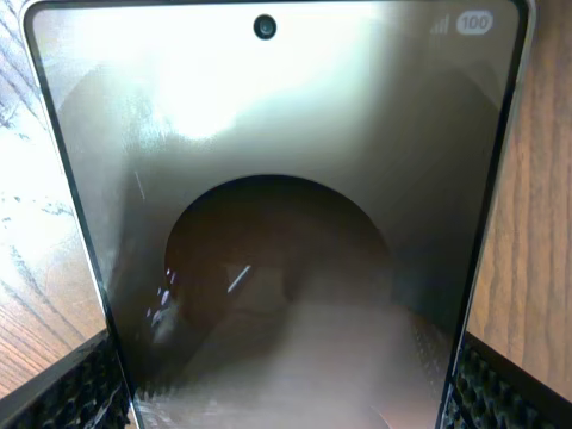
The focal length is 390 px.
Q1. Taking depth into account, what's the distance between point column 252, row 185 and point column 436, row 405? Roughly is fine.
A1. 6 cm

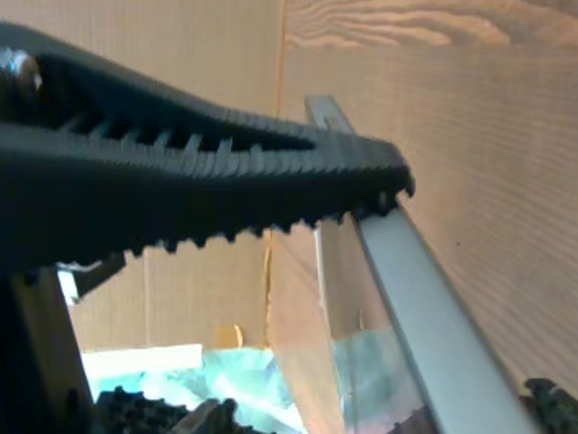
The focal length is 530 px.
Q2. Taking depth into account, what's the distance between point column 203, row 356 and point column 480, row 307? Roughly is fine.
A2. 66 cm

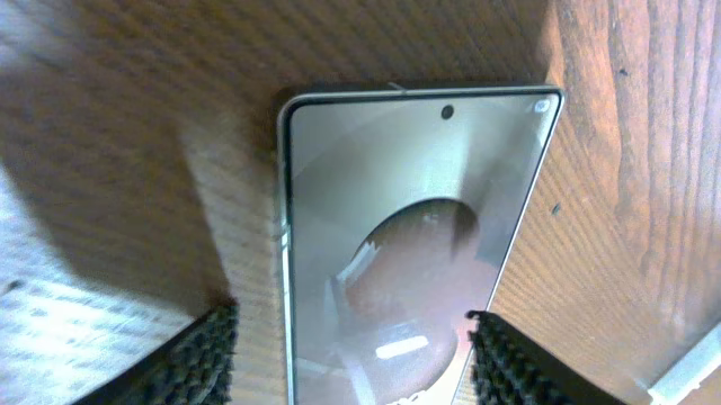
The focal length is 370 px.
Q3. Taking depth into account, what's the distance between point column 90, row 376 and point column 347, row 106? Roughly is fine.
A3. 9 cm

